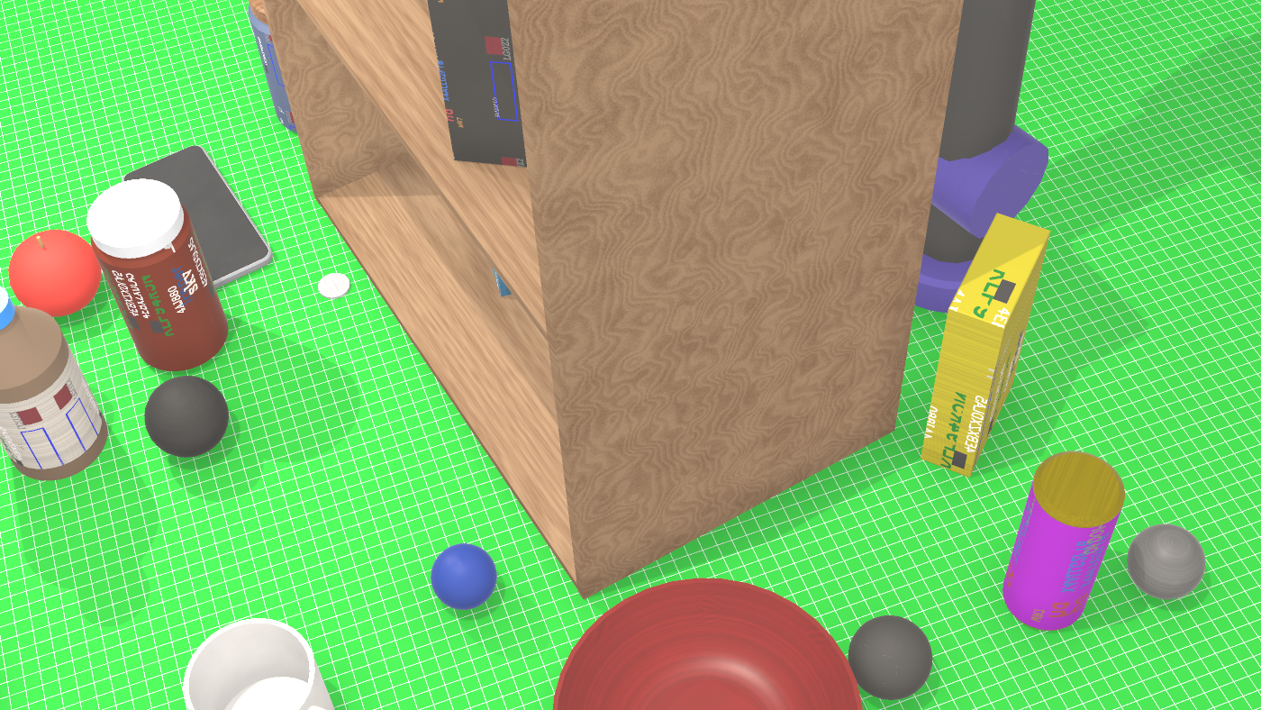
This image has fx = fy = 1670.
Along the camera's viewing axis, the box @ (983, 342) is 1030 millimeters out.
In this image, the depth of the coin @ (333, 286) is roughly 1263 millimeters.
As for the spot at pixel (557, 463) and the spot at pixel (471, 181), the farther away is the spot at pixel (557, 463).
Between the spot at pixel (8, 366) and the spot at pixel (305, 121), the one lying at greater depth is the spot at pixel (305, 121).
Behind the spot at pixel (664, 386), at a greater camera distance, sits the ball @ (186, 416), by 169 millimeters.
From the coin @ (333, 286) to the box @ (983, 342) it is 501 millimeters.
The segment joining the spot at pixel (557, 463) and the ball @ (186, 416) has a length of 253 millimeters.
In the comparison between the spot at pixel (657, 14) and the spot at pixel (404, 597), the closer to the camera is the spot at pixel (657, 14).
